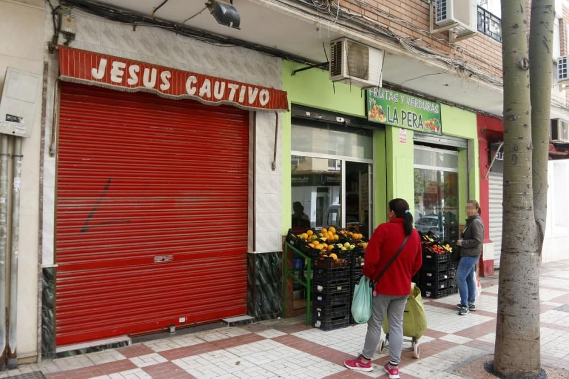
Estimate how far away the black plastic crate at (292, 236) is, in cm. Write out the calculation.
Edge pixels: (292, 229), (292, 245)
Physical size: about 25.9 cm
Apparent size = 245 - 229 = 16 px
Focal length: about 430 px
Depth = focal length * physical size / apparent size = 430 * 25.9 / 16 = 696.1 cm
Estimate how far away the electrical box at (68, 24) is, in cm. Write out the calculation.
Edge pixels: (68, 14), (68, 34)
Physical size: about 21.9 cm
Apparent size = 34 - 14 = 20 px
Depth = focal length * physical size / apparent size = 430 * 21.9 / 20 = 470.9 cm
